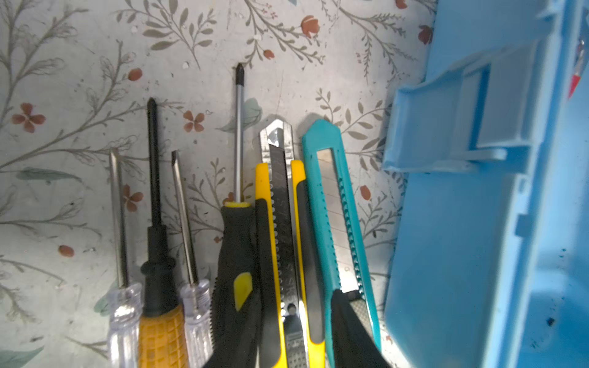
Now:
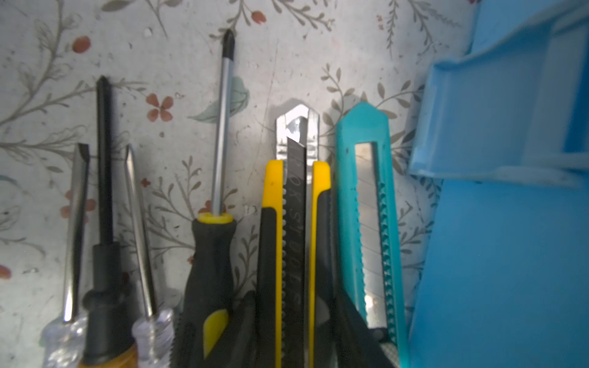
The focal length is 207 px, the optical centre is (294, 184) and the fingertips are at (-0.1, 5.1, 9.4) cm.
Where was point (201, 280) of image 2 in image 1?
[230, 250]
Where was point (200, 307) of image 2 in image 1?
[230, 271]
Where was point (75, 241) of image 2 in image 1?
[121, 226]
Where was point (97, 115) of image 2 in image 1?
[148, 127]
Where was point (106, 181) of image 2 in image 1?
[156, 178]
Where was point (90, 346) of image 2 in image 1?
[148, 304]
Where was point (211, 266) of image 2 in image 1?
[237, 239]
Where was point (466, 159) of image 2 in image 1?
[418, 156]
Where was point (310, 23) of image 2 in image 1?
[307, 58]
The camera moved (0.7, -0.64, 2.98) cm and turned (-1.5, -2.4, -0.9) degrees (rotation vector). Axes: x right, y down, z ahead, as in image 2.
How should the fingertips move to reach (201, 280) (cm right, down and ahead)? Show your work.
In image 1: (230, 250)
Lens distortion: small
With the camera's turn undone = (230, 250) rotated by (1.5, 2.4, 0.9) degrees = (239, 242)
Disparity in x = 239 - 201 = 38 px
Pixels from centre = 239 - 294 = -55 px
Depth = (focal length * move right - pixels from centre * move ahead) / disparity = (207 * 0.7 - (-55) * 2.98) / 38 = (144.9 - (-163.9)) / 38 = 308.8 / 38 = 8.1 cm
Right of the camera: about -3.7 cm
Down from the camera: about 3.5 cm
Offset = (right, down, depth) - fingertips = (-3.7, 3.5, 8.1) - (-0.1, 5.1, 9.4) = (-3.6, -1.6, -1.3) cm
Would closing now pinch that exact spot? no
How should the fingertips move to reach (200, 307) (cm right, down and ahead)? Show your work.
In image 1: (230, 271)
Lens distortion: small
With the camera's turn undone = (230, 271) rotated by (1.5, 2.4, 0.9) degrees = (239, 263)
Disparity in y = 263 - 307 = -44 px
Pixels from centre = 263 - 184 = 79 px
Depth = (focal length * move down - pixels from centre * move ahead) / disparity = (207 * (-0.64) - 79 * 2.98) / (-44) = (-132.48 - 235.42) / (-44) = -367.9 / (-44) = 8.4 cm
Right of the camera: about -3.8 cm
Down from the camera: about 4.7 cm
Offset = (right, down, depth) - fingertips = (-3.8, 4.7, 8.4) - (-0.1, 5.1, 9.4) = (-3.7, -0.4, -1.0) cm
Would closing now pinch that exact spot? maybe
